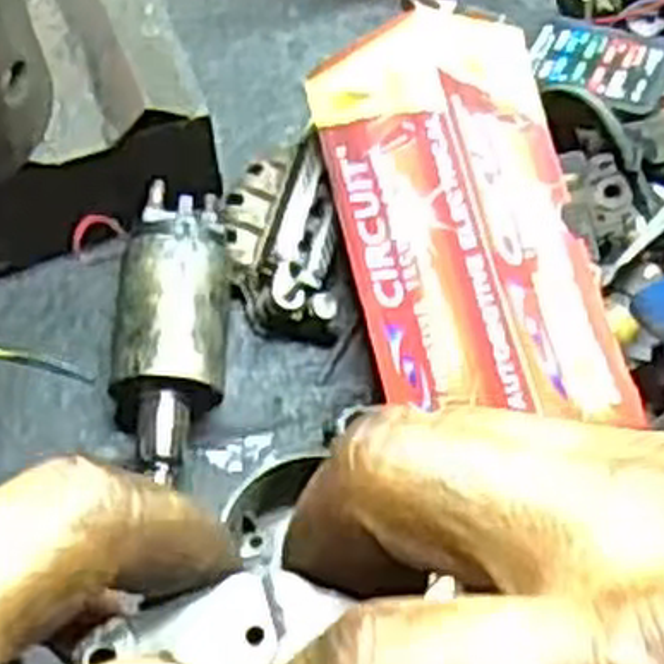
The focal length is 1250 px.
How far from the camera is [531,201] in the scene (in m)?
0.545

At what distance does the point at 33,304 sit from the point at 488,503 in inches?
17.97

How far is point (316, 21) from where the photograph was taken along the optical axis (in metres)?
0.686

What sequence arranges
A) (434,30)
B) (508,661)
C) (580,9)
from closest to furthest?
(508,661) < (434,30) < (580,9)

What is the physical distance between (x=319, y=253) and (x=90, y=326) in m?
0.117

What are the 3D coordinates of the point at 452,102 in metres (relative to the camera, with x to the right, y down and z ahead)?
(0.053, -0.101, 0.543)

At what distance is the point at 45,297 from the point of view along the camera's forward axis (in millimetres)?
620

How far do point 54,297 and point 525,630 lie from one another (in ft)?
1.566

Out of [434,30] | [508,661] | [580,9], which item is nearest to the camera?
[508,661]

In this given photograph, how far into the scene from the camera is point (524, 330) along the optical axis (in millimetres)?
504

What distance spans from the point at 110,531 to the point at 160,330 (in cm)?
35.8

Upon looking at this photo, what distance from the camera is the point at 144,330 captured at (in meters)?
0.552

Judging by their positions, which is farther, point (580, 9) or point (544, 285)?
point (580, 9)

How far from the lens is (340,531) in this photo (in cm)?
21.1

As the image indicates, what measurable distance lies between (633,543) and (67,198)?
508 millimetres

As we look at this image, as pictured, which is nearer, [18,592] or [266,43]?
[18,592]

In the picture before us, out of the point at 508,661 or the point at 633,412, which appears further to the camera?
the point at 633,412

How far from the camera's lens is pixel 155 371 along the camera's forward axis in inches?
21.46

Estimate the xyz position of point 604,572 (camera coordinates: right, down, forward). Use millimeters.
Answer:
(40, 35, 181)

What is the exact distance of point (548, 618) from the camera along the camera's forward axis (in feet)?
0.575

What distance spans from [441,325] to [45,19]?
241 mm

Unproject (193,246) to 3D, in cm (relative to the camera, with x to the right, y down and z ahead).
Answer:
(-6.3, -3.9, 56.9)

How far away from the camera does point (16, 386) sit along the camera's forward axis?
0.592 metres
